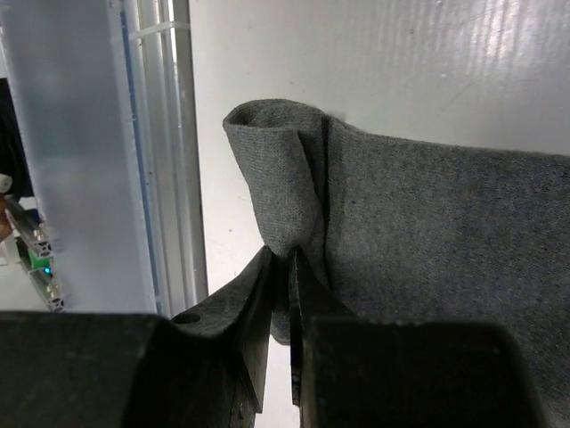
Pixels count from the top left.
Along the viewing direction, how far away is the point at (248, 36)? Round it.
Maybe 17 cm.
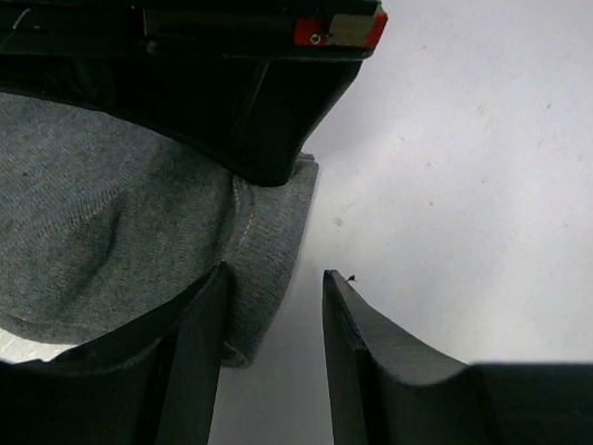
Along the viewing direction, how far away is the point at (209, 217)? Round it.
Maybe 17 cm.
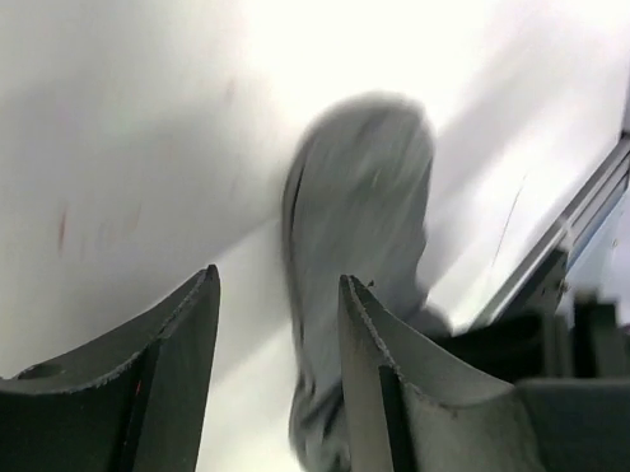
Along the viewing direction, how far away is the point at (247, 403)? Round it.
Maybe 20 cm.
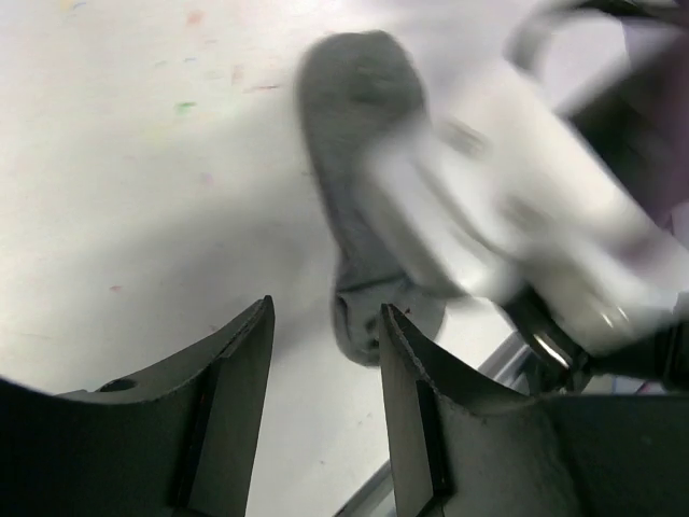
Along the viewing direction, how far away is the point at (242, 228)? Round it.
Maybe 19 cm.
